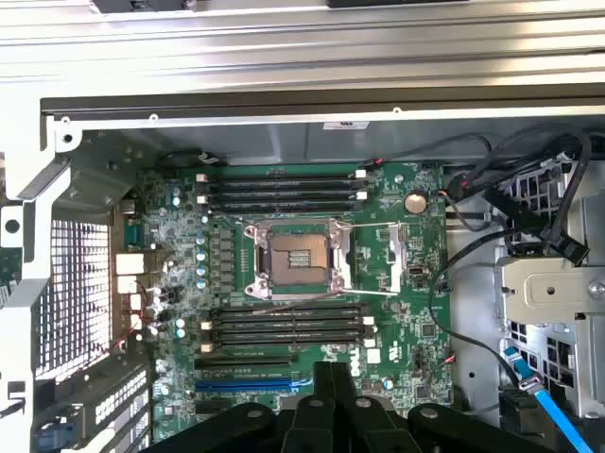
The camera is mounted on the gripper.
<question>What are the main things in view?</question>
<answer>Circuit board, metal case, cables, black gripper</answer>
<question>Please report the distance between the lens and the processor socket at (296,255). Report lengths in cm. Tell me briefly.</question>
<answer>From the viewpoint of this photo, the processor socket at (296,255) is 35.5 cm away.</answer>
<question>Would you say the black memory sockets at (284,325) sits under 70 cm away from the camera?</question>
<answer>Yes.</answer>
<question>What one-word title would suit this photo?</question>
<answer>Electronics</answer>
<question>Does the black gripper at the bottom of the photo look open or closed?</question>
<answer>It looks closed</answer>
